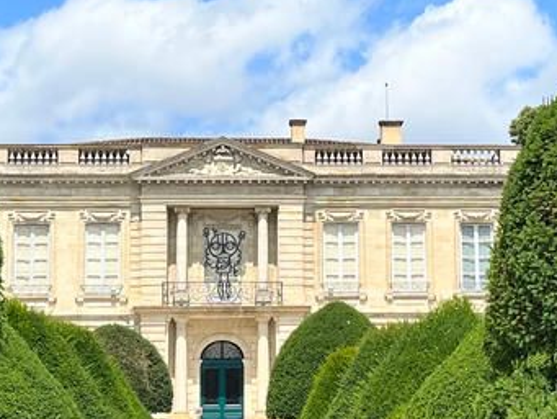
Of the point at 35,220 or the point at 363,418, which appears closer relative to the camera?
the point at 363,418

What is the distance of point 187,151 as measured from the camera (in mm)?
36656

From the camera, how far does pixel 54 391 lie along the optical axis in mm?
9468

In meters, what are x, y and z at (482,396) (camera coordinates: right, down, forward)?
(1.10, 1.01, 5.81)

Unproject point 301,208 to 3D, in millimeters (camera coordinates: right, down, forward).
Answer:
(771, -19, 36994)

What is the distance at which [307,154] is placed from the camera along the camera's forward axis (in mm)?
37847

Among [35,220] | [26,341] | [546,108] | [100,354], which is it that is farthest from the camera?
[35,220]

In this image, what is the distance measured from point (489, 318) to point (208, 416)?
31.4m

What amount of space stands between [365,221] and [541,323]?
32.0 meters

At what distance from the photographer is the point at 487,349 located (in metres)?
5.99

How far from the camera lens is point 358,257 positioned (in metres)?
37.3

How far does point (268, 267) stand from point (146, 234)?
4340 millimetres

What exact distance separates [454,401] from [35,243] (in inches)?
1125

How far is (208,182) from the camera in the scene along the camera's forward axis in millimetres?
36545

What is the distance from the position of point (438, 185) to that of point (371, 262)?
3503mm

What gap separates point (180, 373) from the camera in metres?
36.0

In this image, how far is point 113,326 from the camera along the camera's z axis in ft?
101

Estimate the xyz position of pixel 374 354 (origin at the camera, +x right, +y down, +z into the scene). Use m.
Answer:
(1.31, 1.97, 14.66)

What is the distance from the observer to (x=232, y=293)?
121 ft

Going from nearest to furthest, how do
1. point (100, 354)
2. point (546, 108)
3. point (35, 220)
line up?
point (546, 108) → point (100, 354) → point (35, 220)

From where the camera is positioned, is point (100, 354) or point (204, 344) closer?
point (100, 354)

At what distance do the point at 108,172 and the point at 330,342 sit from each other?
47.7 ft

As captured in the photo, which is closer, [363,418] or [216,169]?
[363,418]
